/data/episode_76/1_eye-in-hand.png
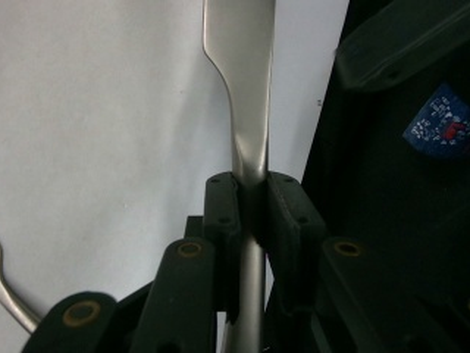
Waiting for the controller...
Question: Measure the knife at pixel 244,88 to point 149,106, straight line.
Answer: 6.3 centimetres.

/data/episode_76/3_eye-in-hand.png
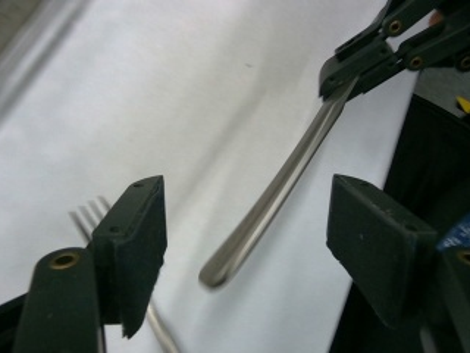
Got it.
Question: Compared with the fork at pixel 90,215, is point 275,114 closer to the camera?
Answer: No.

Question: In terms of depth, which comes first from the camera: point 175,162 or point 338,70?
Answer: Point 338,70.

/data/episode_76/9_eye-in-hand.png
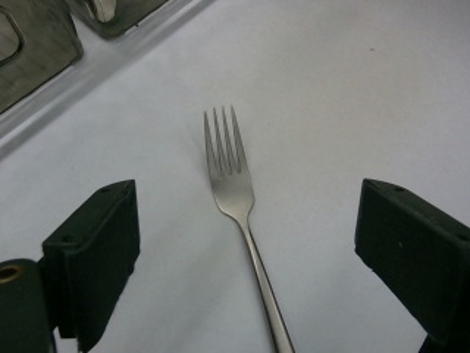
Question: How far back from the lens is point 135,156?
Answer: 18.8 centimetres.

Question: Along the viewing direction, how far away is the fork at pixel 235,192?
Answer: 18.8 centimetres.

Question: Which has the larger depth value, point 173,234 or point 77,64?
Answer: Point 77,64.

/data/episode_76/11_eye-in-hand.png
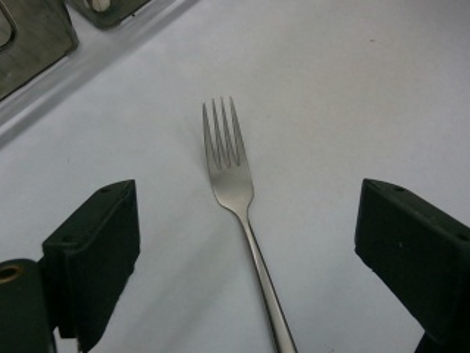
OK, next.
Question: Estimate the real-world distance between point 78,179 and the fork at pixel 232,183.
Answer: 8.7 centimetres.

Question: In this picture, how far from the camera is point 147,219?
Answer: 17.2 centimetres.

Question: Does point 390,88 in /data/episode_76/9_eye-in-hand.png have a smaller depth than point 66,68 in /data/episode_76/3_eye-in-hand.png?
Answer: No.

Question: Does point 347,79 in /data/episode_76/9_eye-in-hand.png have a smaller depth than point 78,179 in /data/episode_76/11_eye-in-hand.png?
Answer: No.

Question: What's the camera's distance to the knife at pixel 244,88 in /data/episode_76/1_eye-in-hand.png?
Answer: 8.4 centimetres.

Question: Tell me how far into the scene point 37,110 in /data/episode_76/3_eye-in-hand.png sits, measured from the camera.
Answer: 18.9 centimetres.

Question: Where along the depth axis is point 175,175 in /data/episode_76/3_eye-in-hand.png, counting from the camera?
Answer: 20.0 centimetres.

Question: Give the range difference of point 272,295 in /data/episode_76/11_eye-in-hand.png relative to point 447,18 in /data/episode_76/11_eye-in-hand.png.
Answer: -9.9 centimetres.

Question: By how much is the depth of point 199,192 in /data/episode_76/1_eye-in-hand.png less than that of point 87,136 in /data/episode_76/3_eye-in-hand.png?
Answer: 5.1 centimetres.

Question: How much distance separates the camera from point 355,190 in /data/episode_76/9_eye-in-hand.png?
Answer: 20.1 centimetres.

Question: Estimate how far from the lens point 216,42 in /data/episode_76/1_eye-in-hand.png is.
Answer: 8.2 centimetres.

